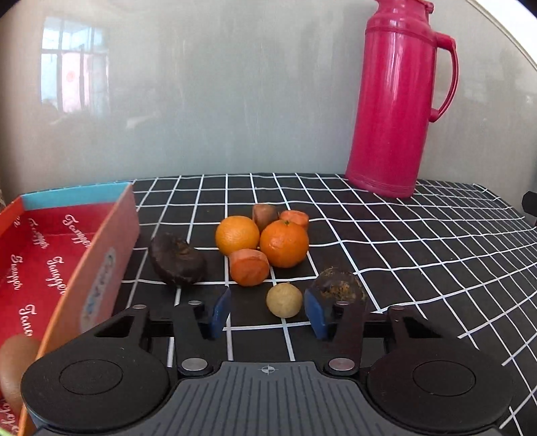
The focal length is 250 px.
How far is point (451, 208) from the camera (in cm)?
36.8
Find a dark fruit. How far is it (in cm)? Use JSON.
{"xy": [178, 264], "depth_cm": 18.0}
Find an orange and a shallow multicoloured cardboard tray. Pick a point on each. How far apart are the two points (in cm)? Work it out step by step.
Orange: pixel (237, 232), depth ≈ 21.0 cm
Shallow multicoloured cardboard tray: pixel (67, 242), depth ≈ 21.3 cm
Difference in the image plane ≈ 19.8 cm
Depth difference = 21.3 - 21.0 = 0.3 cm
Straight-line distance = √(difference in the image plane² + depth difference²) = √(19.8² + 0.3²) = 19.8 cm
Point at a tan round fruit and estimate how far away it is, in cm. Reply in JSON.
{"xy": [284, 297], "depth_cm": 16.3}
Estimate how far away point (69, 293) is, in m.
0.10
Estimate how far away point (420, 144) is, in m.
0.34
